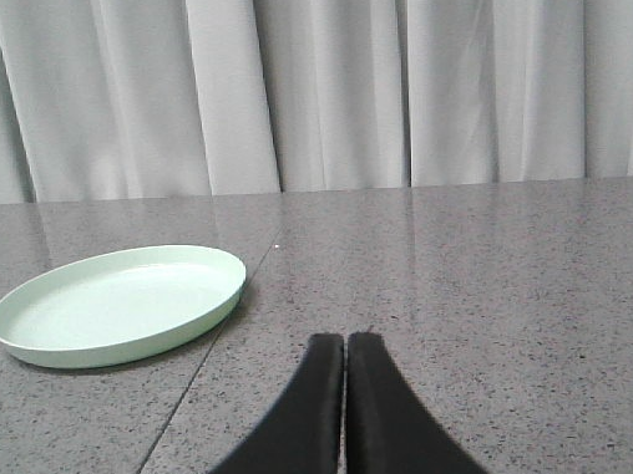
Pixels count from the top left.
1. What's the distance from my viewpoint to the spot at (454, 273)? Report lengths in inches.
20.2 in.
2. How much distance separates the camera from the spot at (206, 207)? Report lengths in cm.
77.7 cm.
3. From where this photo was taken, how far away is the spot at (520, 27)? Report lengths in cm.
72.6 cm.
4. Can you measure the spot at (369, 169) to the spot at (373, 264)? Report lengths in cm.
27.7 cm.
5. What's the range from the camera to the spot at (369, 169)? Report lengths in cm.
80.5 cm.
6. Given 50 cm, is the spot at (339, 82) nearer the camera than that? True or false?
False.
